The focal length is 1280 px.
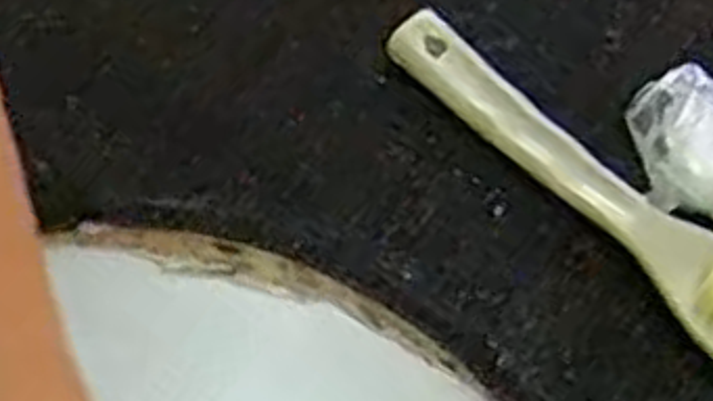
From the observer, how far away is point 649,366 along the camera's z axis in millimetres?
421

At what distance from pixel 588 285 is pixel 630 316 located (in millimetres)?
17

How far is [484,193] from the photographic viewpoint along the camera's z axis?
0.454 metres

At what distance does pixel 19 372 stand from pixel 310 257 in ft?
0.415

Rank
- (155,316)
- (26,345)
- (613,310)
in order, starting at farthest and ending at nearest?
1. (155,316)
2. (613,310)
3. (26,345)

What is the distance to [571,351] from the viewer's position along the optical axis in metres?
0.426

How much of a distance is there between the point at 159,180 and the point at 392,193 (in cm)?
8.3

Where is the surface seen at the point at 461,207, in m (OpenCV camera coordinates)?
(0.037, 0.003, 0.453)

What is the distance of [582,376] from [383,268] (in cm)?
7.7

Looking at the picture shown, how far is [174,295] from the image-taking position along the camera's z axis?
0.532 meters

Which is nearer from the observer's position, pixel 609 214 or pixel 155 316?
pixel 609 214

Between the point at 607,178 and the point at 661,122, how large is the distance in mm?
37

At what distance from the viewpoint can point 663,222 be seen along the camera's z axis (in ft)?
1.415

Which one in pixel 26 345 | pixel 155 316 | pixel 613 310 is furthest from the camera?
pixel 155 316

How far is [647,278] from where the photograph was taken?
16.83 inches

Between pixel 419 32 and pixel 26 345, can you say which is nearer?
pixel 26 345

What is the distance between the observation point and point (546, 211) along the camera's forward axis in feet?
1.465

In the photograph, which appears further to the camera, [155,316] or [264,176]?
[155,316]

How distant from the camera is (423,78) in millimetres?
462

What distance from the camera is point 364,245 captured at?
44.9 centimetres

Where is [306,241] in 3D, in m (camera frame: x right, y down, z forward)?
(-0.018, 0.014, 0.453)

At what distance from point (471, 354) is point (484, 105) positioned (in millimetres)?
89

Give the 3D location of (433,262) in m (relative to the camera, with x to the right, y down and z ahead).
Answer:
(0.027, 0.021, 0.446)
